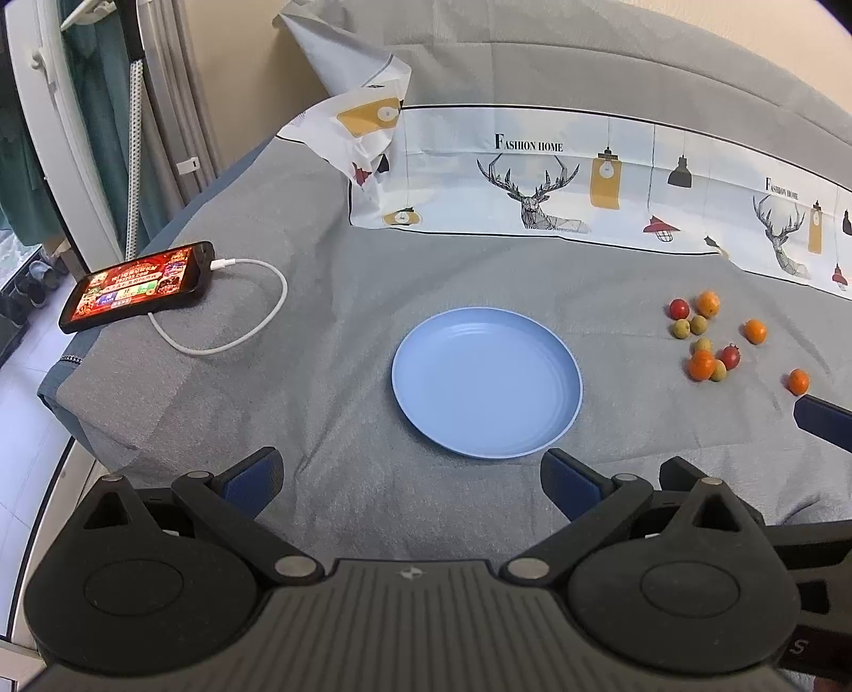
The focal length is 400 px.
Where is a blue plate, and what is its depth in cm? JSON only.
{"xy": [486, 382], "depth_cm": 41.3}
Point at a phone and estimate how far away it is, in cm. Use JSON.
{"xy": [166, 279], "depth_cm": 28.4}
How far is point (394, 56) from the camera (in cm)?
53.4
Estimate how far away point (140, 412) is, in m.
0.222
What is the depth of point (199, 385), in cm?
26.1
